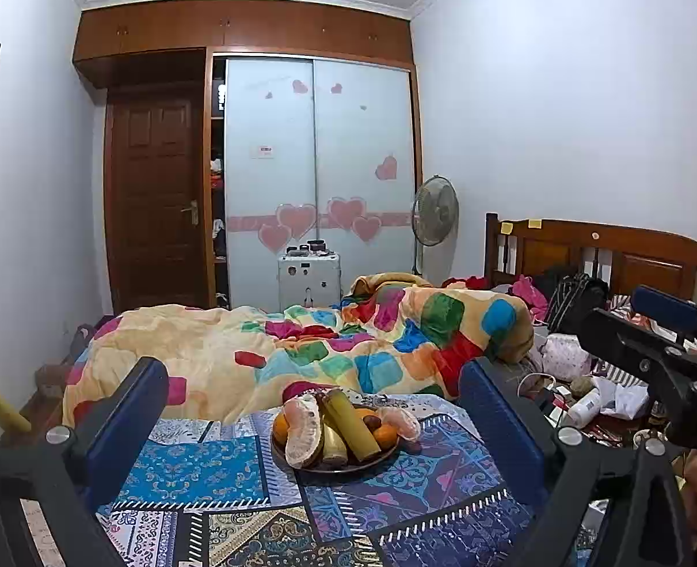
Seen from the camera, of the point at [545, 215] and the point at [454, 222] the further one is the point at [454, 222].
The additional distance from the camera to the point at [209, 64], beyond the point at [590, 287], is 2.4 feet.
The camera's distance to the point at [479, 521] comes out to 1.1 feet.
